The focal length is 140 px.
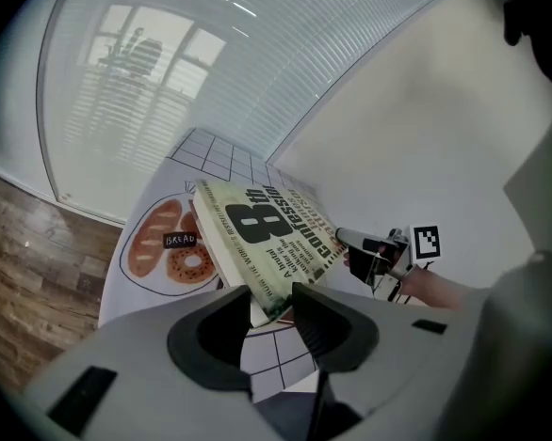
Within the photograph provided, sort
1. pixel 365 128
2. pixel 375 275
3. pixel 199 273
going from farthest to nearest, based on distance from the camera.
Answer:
pixel 365 128 → pixel 375 275 → pixel 199 273

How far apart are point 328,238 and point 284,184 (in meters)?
0.329

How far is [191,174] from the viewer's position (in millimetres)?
249

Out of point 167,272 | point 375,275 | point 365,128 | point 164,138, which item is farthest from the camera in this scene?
point 365,128

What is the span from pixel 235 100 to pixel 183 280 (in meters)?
0.482

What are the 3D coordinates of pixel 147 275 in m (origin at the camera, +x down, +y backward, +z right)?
(0.065, -0.122, -0.147)

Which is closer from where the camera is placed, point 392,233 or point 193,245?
point 193,245

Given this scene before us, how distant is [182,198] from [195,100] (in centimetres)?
34.9

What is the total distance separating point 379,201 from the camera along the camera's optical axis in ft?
1.513

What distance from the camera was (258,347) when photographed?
6.53 inches

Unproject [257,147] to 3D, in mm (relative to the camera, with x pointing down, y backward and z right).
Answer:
(-271, -483, -66)

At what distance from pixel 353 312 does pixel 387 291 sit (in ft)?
0.726

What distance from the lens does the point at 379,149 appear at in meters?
0.486

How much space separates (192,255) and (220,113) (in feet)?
1.420

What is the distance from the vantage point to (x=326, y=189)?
25.66 inches

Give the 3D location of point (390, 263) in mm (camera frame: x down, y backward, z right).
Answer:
(74, -203, 195)

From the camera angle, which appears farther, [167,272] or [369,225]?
[369,225]

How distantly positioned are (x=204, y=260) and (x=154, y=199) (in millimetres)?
122

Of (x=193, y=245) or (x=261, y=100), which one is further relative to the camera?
(x=261, y=100)

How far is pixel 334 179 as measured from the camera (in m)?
0.627

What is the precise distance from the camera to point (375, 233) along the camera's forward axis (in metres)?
0.450

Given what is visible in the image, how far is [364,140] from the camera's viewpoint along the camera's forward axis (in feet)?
1.721

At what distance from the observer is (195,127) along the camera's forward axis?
353mm
